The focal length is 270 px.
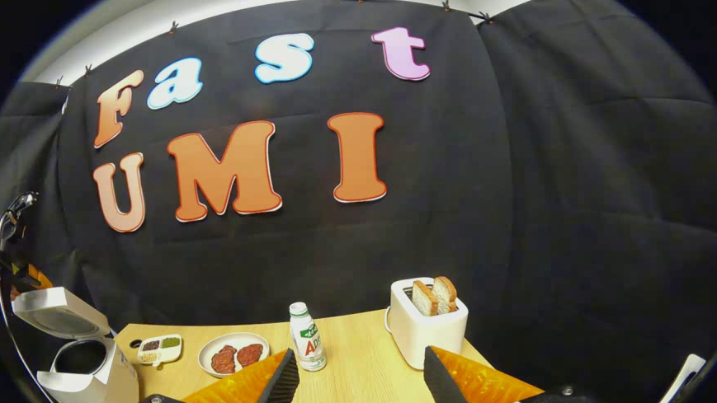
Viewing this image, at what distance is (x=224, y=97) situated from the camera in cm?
69.5

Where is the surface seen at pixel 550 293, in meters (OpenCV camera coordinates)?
(0.621, 0.307, 0.635)

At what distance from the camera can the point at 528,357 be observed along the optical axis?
0.65 meters

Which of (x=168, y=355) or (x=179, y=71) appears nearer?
(x=168, y=355)

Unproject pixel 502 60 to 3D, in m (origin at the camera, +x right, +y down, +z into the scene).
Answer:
(0.562, -0.663, 0.797)

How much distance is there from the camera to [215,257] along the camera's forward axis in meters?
0.74

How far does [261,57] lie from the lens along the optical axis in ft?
2.30

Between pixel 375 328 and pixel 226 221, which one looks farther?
pixel 226 221

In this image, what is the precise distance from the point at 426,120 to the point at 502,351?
1.03m

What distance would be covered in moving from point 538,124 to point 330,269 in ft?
2.93

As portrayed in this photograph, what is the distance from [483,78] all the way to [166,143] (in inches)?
45.07

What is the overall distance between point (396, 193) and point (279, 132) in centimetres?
41.2

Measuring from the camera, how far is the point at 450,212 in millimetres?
854

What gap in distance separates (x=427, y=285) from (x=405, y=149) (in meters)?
0.47

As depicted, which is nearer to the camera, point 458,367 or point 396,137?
point 458,367

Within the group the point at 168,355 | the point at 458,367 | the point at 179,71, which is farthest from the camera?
the point at 179,71

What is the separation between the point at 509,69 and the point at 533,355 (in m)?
1.20

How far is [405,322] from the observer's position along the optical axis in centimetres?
47.7

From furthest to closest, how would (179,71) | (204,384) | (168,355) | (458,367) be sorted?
(179,71) > (168,355) > (204,384) > (458,367)

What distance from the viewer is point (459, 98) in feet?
2.71

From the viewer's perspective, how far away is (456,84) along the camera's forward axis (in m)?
0.82

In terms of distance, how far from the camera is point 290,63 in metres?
0.72

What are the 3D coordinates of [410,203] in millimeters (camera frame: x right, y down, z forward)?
(164, 7, 827)
